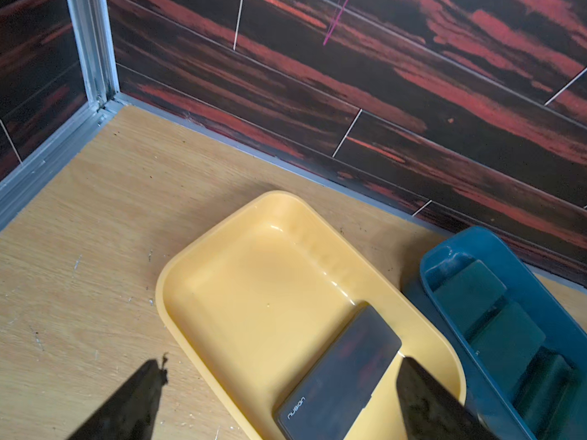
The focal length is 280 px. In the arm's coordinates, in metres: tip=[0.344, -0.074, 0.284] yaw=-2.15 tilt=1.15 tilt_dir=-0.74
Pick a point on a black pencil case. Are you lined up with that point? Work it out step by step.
Black pencil case: at (339, 386)
Where the gripper would land, going straight down: (189, 421)
Gap right in the image ≈ 0.170 m
Gap up in the image ≈ 0.035 m
Image right, in the arm's axes = (cos(yaw), sin(yaw)) = (cos(-2.15), sin(-2.15)) = (-0.547, -0.837)
Image up, in the arm's axes = (-sin(yaw), cos(yaw)) = (0.837, -0.547)
Move = gap right · image right + gap up · image up = 0.170 · (-0.547, -0.837) + 0.035 · (0.837, -0.547) = (-0.064, -0.161) m
Target = tip + move = (0.344, -0.074) + (-0.064, -0.161) = (0.280, -0.235) m
Distance to move = √((-0.064)² + (-0.161)²) = 0.173 m
Lined up (within 0.02 m)? 0.173 ≥ 0.02, so no
